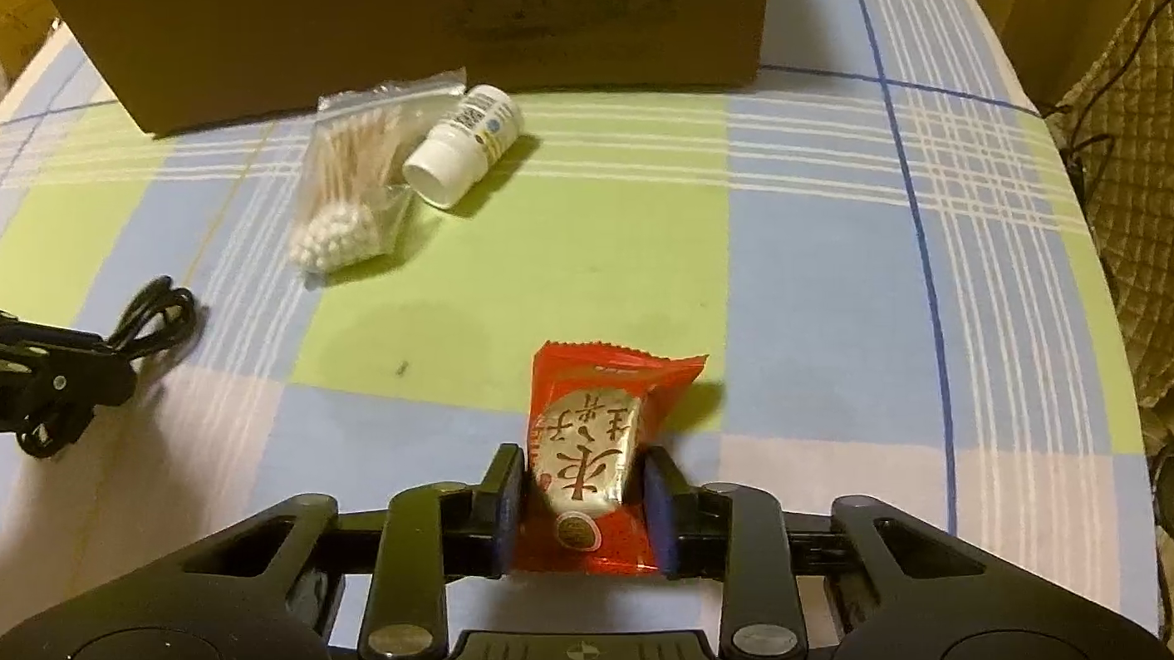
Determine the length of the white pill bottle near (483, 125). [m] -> It's 0.053 meters long.
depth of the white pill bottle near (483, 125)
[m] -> The depth is 0.229 meters.
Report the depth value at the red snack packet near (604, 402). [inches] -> Looks like 5.6 inches.
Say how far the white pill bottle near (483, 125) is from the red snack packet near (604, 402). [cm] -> Just about 13.3 centimeters.
